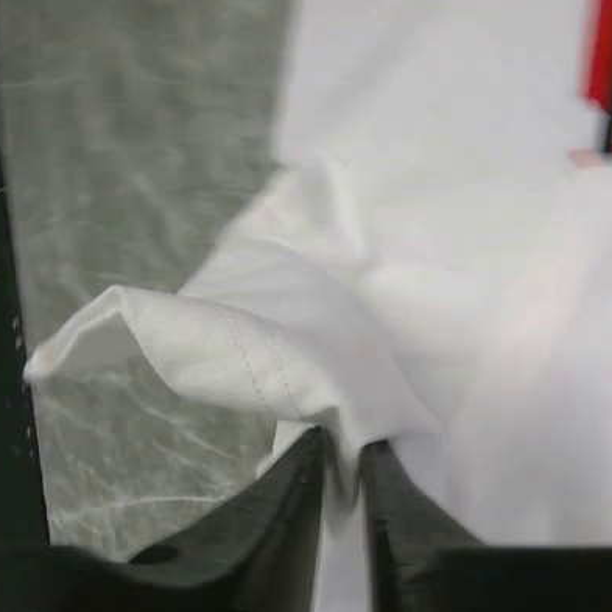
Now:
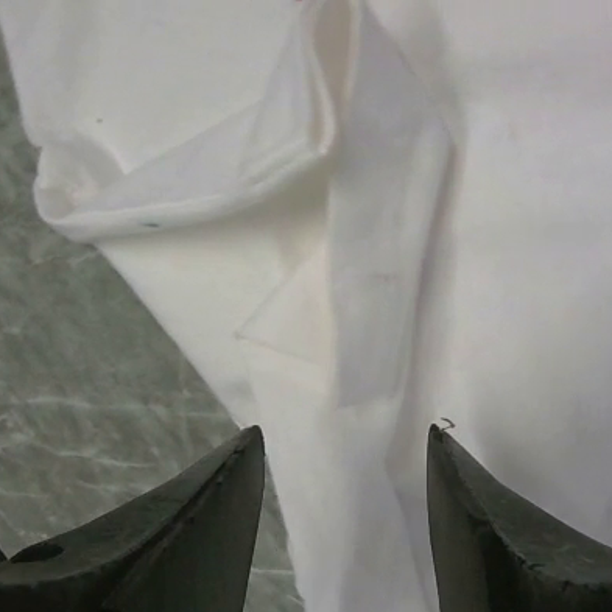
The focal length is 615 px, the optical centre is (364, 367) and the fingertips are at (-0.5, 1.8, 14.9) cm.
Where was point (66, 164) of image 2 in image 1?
[294, 188]
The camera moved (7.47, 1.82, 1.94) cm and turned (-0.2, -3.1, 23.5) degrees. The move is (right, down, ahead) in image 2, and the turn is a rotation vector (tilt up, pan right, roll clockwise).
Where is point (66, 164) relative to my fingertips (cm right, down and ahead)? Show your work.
Match in image 1: (294, 188)
Lens distortion: small
With the camera's turn undone = (294, 188) rotated by (0.2, 3.1, -23.5) degrees = (261, 223)
Parallax in x = 261 - 66 = 195 px
Pixels from centre = 261 - 364 = -103 px
Depth = (focal length · move right - pixels from centre · move ahead) / parallax = (615 · 7.47 - (-103) · 1.94) / 195 = (4594.05 - (-199.82)) / 195 = 4793.87 / 195 = 24.6 cm
Right of the camera ≈ -12.1 cm
Down from the camera ≈ -8.2 cm
From the fingertips = (right, down, depth) - fingertips = (-12.1, -8.2, 24.6) - (-0.5, 1.8, 14.9) = (-11.6, -10.0, 9.7) cm
Between the fingers? no
